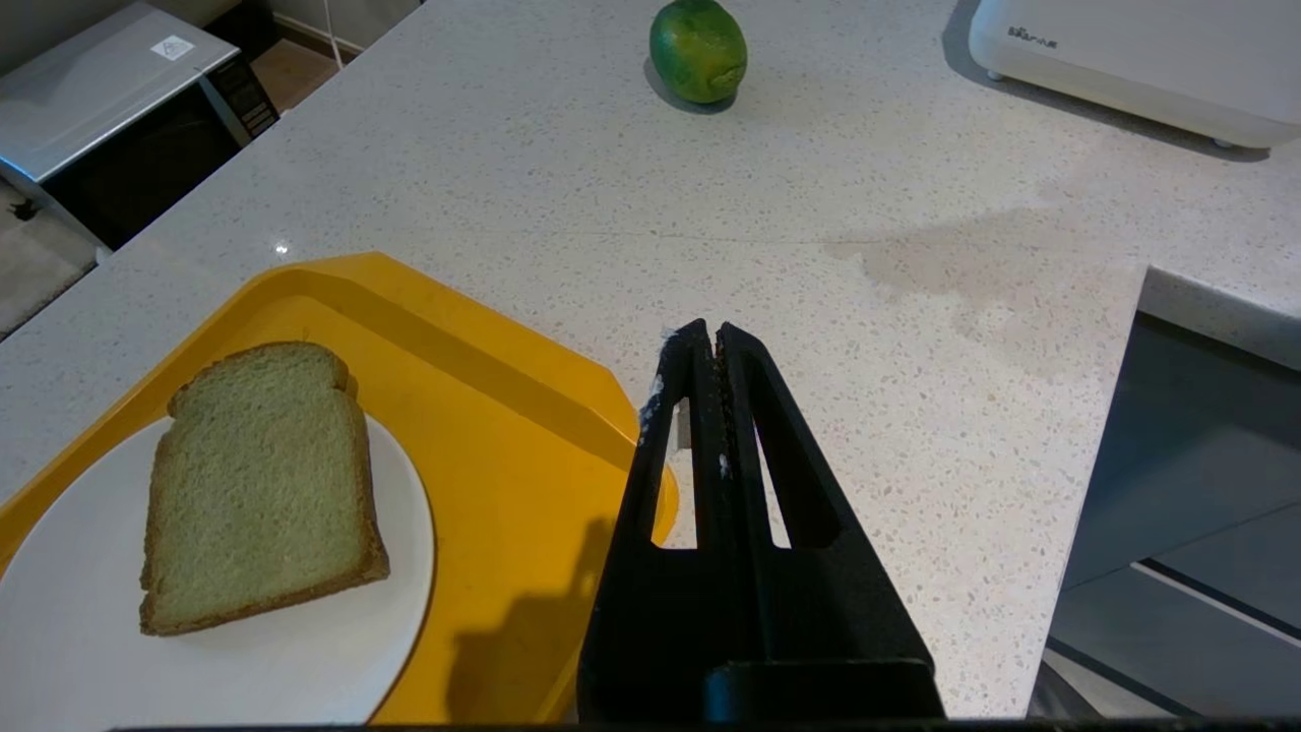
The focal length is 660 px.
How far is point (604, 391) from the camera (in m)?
0.352
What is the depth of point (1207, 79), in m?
0.430
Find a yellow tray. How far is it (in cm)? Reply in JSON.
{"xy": [488, 407], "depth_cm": 37.7}
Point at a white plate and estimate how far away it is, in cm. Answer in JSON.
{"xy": [61, 631], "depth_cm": 30.6}
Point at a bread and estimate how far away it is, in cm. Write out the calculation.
Pixel: (259, 483)
Opposite edges: (149, 500), (371, 466)
Span in pixels = √((371 − 149)² + (500 − 466)²) = 225 px
Real span ≈ 11.2 cm
Distance from the camera = focal length × real span ÷ span in pixels = 660 × 11.2 ÷ 225 = 32.9 cm
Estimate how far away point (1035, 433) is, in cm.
36.6
